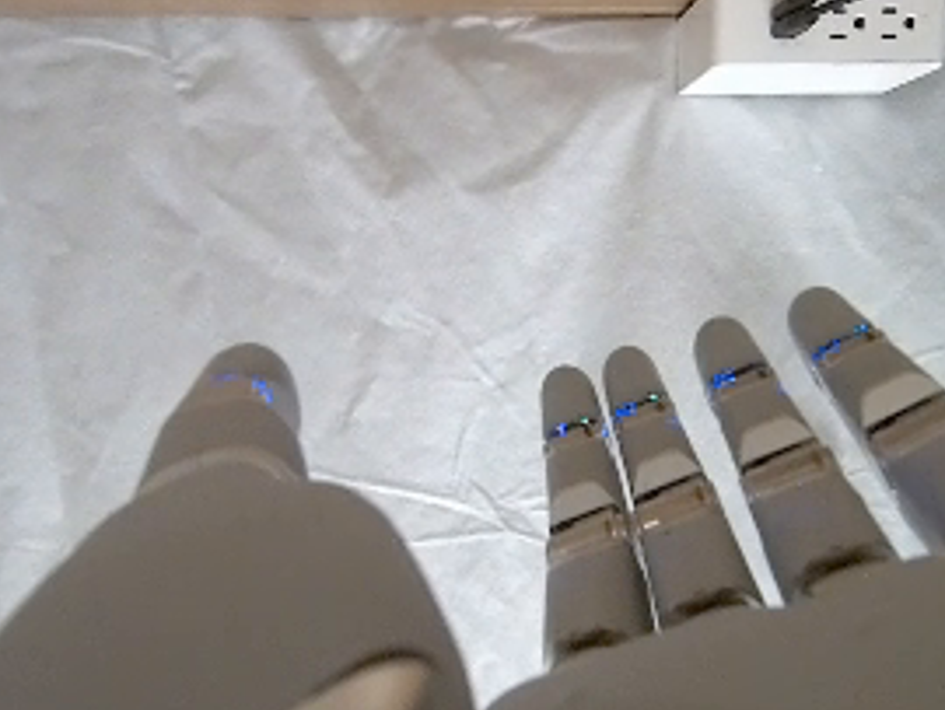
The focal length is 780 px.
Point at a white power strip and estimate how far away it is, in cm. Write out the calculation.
Location: (866, 50)
Edges: (677, 34), (939, 34)
Size in the image = 939 - 677 = 262 px
True size ≈ 14.8 cm
Depth = focal length × true size / size in the image = 780 × 14.8 / 262 = 44.1 cm
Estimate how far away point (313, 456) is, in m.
0.51
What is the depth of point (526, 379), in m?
0.51
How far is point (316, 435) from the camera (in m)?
0.51
